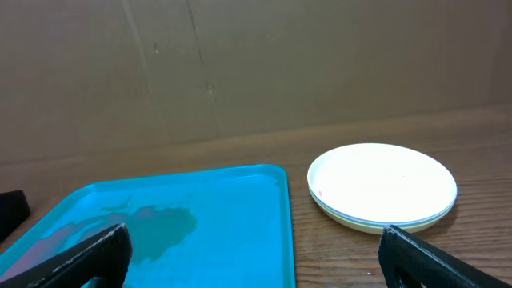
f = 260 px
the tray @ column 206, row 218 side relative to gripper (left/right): Left.
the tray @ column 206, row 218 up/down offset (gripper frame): Down: 7.5 inches.
